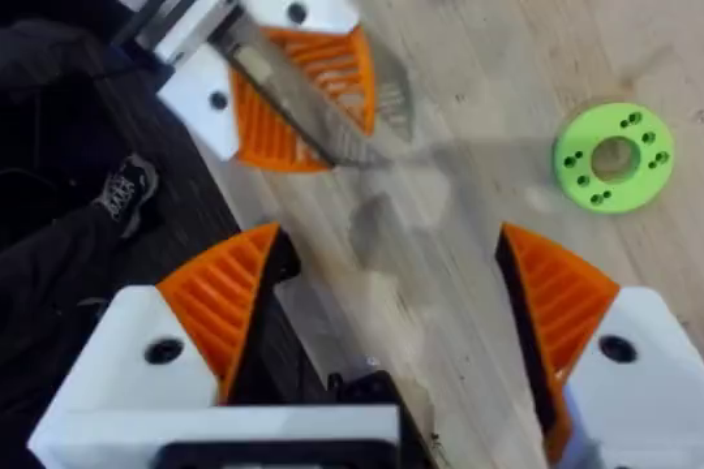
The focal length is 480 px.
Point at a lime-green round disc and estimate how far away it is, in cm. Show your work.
Pixel: (613, 159)
Edges: (576, 120), (653, 196)
Span in the image = sqrt((653 - 576)^2 + (196 - 120)^2) = 108 px
True span ≈ 8.7 cm
Distance from the camera = focal length * true span / span in the image = 480 * 8.7 / 108 = 38.7 cm
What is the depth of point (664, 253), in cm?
40.9
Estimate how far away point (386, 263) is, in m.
0.453
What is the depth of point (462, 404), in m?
0.470
